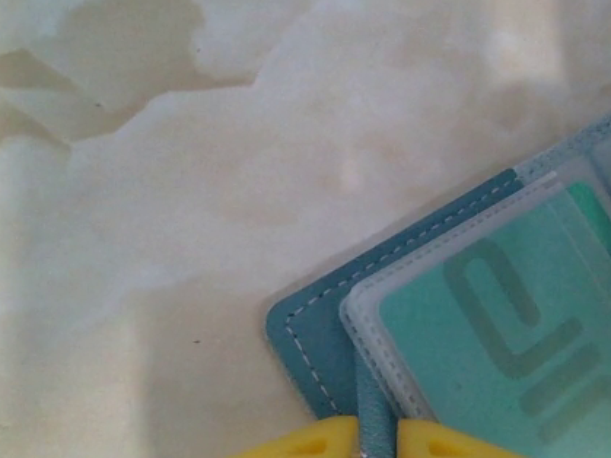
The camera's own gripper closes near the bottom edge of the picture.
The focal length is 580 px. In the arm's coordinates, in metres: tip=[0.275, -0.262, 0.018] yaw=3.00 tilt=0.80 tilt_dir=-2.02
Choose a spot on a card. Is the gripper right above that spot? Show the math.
Card: at (500, 337)
Where the gripper would land: (378, 447)
Offset right in the picture ≈ 0.021 m
Offset up in the picture ≈ 0.018 m
Picture right, in the arm's axes = (cos(yaw), sin(yaw)) = (cos(3.00), sin(3.00)) = (-0.990, 0.141)
Picture up, in the arm's axes = (-sin(yaw), cos(yaw)) = (-0.141, -0.990)
Move = offset right * picture right + offset up * picture up = 0.021 * (-0.990, 0.141) + 0.018 * (-0.141, -0.990) = (-0.023, -0.015) m
Target = tip + move = (0.275, -0.262) + (-0.023, -0.015) = (0.252, -0.277) m
Distance to move = sqrt((-0.023)^2 + (-0.015)^2) = 0.027 m
Lined up (within 0.02 m)? 0.027 >= 0.02, so no
